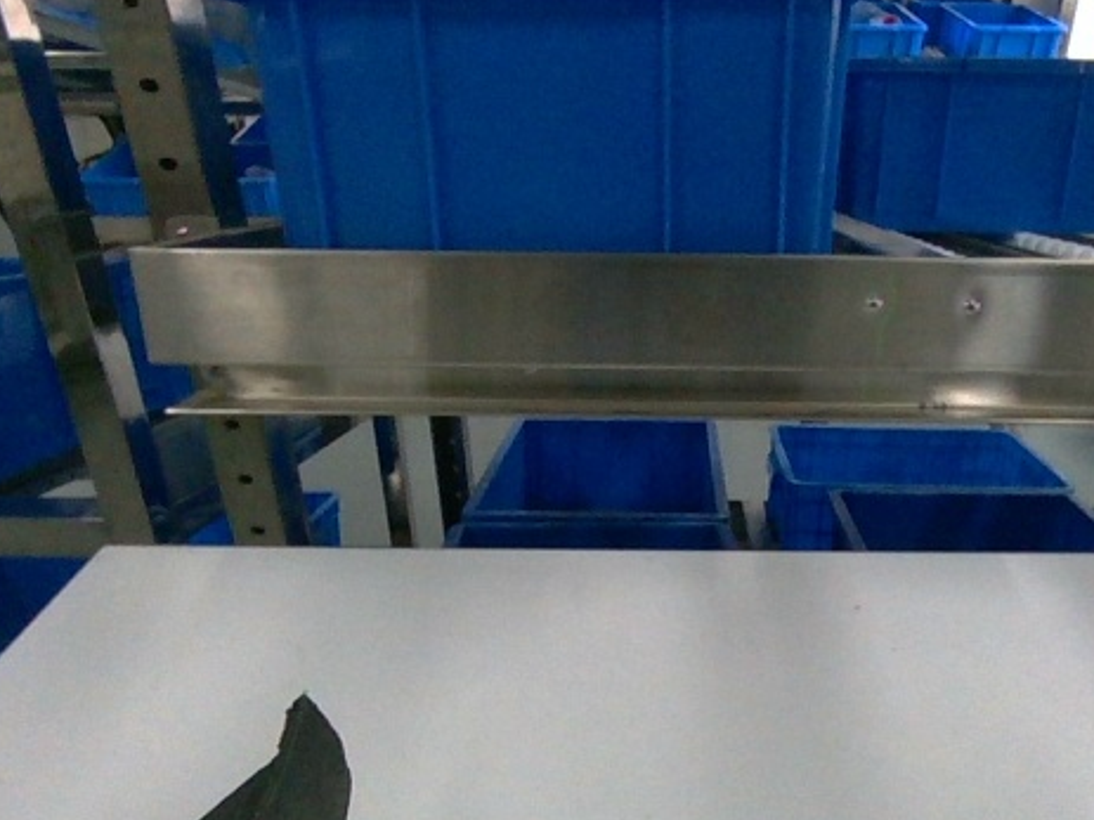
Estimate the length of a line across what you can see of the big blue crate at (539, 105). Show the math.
Real size ≈ 32.1 cm
Opposite edges: (268, 105), (839, 105)
Size in pixels = 839 - 268 = 571 px
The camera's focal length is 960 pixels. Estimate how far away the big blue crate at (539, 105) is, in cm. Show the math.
Distance = focal length × real size / size in pixels = 960 × 32.1 / 571 = 54.0 cm
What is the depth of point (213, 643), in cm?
53.4
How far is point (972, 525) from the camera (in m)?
1.318
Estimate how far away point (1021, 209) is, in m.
1.014
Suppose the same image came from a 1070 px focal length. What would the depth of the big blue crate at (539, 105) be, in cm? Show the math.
Distance = focal length × real size / size in pixels = 1070 × 32.1 / 571 = 60.2 cm
